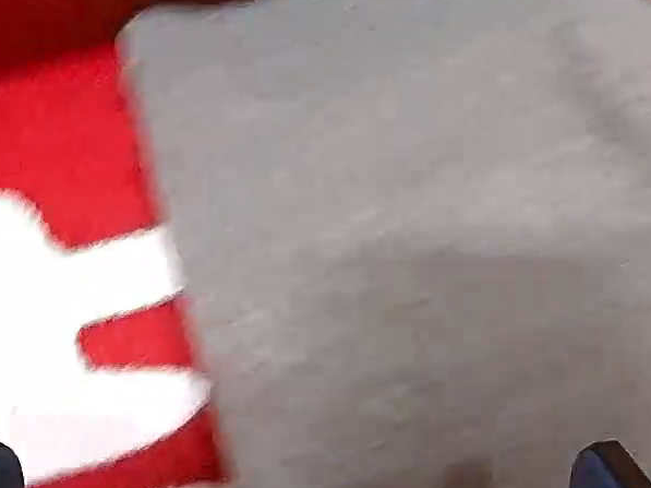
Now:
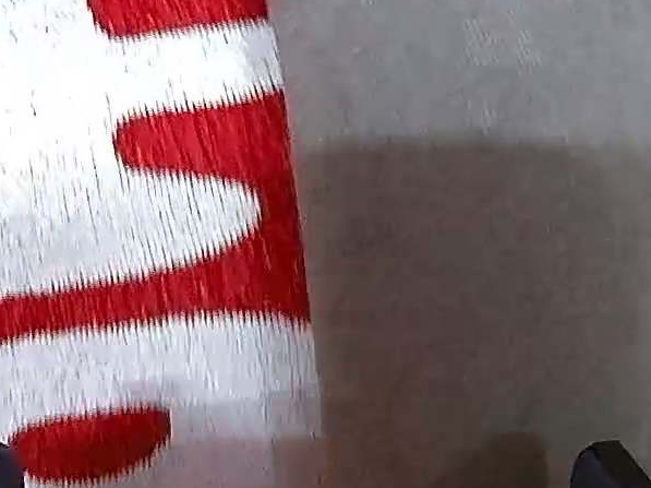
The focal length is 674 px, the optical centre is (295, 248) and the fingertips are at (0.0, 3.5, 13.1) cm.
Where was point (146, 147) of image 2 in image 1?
[104, 347]
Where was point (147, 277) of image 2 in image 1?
[119, 459]
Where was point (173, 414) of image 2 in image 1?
out of view
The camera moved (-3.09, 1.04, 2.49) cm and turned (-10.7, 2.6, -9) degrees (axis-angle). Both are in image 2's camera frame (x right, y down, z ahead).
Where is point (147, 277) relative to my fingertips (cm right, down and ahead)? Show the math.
In image 1: (119, 459)
Lens distortion: too large to triangulate
Depth by eye ≈ 17.6 cm
Right of the camera = (x - centre x) · depth / focal length = (147 - 295) · 17.6 / 674 = -3.9 cm
Down from the camera = (y - centre y) · depth / focal length = (277 - 248) · 17.6 / 674 = 0.8 cm
Offset = (right, down, depth) - fingertips = (-3.9, 0.8, 17.6) - (0.0, 3.5, 13.1) = (-3.9, -2.7, 4.5) cm
Between the fingers? no
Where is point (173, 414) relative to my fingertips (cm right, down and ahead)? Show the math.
In image 1: out of view, so can't triangulate
Depth by eye ≈ 17.2 cm
Right of the camera ≈ -3.2 cm
Down from the camera ≈ 4.4 cm
Offset = (right, down, depth) - fingertips = (-3.2, 4.4, 17.2) - (0.0, 3.5, 13.1) = (-3.2, 0.9, 4.1) cm
Between the fingers? no
